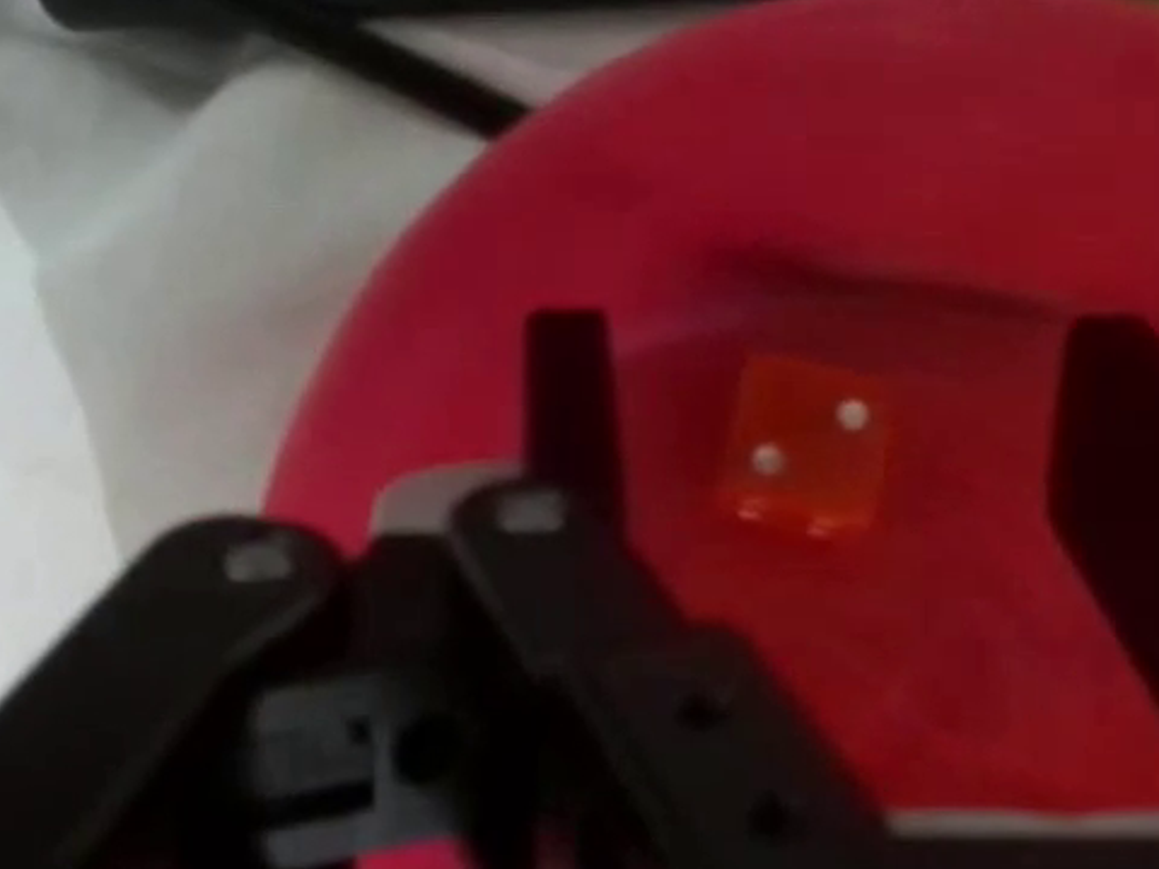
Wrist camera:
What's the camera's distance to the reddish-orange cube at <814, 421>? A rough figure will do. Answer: About 0.19 m from the camera.
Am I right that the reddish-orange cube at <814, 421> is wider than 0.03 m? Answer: no
